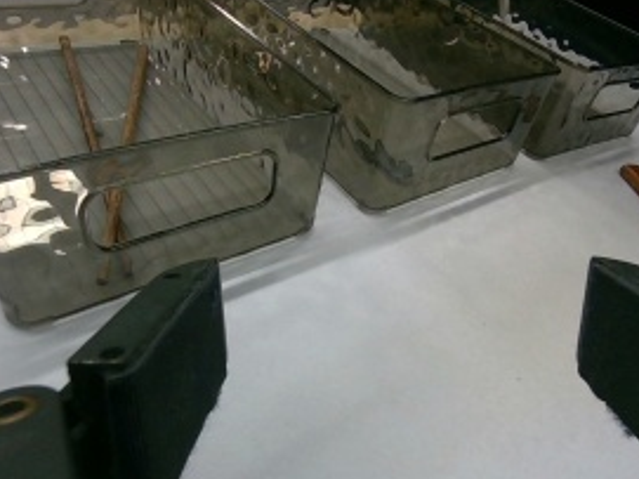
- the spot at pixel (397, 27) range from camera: 464 mm.
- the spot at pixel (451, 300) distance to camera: 264 mm.
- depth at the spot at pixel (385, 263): 279 mm.
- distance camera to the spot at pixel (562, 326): 260 mm.
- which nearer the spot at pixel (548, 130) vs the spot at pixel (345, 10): The spot at pixel (548, 130).
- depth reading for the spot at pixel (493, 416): 214 mm.
